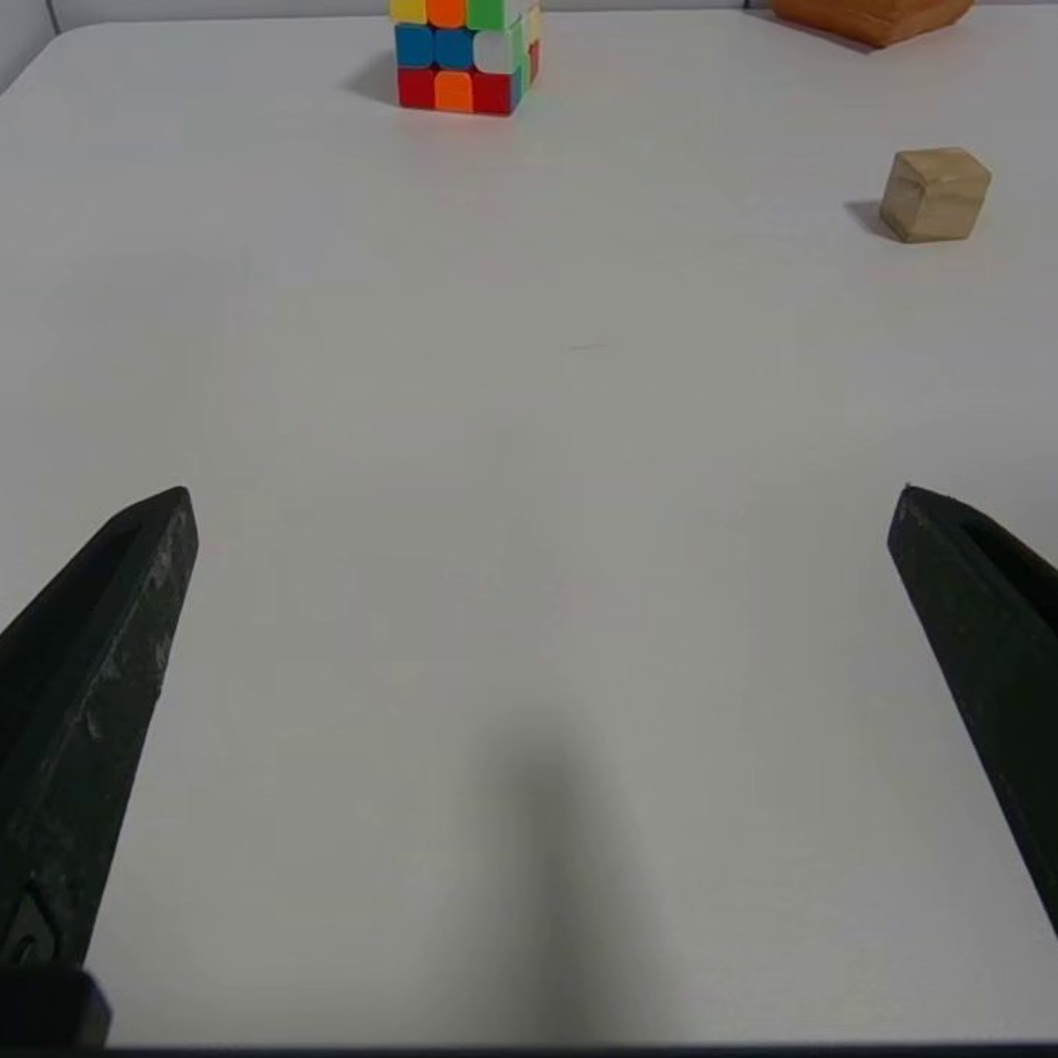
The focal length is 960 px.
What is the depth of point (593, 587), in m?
0.258
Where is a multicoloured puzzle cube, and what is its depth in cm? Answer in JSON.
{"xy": [467, 50], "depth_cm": 45.1}
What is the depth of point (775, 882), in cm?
20.0
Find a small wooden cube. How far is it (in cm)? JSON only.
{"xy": [933, 194], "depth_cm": 35.5}
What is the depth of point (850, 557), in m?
0.261
